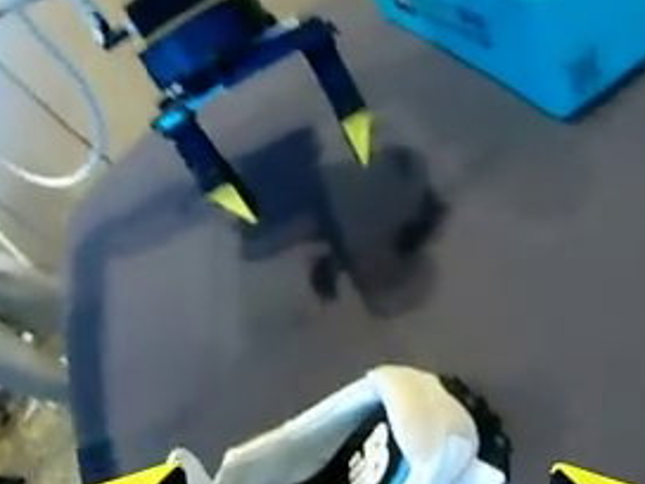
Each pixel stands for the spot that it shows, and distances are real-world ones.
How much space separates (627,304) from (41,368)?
1.511m

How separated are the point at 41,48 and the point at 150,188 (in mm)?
1331

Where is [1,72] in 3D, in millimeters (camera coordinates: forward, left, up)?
(1570, 1254, 683)

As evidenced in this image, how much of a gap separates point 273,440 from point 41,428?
2.204m

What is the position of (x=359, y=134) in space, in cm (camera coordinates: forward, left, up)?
(33.1, -2.4, 7.3)

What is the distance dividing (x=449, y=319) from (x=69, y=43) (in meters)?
1.811

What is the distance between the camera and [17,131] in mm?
1759

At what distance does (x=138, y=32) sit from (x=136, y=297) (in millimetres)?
416

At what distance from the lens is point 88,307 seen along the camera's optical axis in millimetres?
662

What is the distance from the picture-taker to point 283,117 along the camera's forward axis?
2.129 feet

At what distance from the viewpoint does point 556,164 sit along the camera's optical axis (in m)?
0.392

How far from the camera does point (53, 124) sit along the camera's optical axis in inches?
70.54

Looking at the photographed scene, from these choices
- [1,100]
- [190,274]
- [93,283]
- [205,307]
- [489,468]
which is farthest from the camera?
[1,100]

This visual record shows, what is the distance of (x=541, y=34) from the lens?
0.346 metres

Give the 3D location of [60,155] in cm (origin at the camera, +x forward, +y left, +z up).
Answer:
(189.4, 111.3, 38.6)

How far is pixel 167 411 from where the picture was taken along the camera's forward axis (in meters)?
0.470

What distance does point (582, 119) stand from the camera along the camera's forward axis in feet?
1.319

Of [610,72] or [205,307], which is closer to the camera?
[610,72]

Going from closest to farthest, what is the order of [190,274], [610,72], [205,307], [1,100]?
[610,72] → [205,307] → [190,274] → [1,100]

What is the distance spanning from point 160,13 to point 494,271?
0.297m

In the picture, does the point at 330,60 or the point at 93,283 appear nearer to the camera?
the point at 330,60

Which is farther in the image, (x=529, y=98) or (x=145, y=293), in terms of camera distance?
(x=145, y=293)

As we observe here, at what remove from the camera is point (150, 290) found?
1.950 feet
